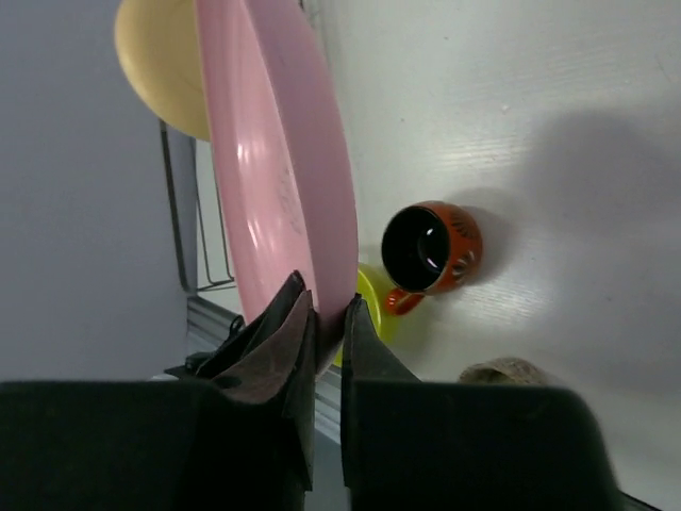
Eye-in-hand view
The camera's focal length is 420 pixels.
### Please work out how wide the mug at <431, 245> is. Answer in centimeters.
8.6 centimetres

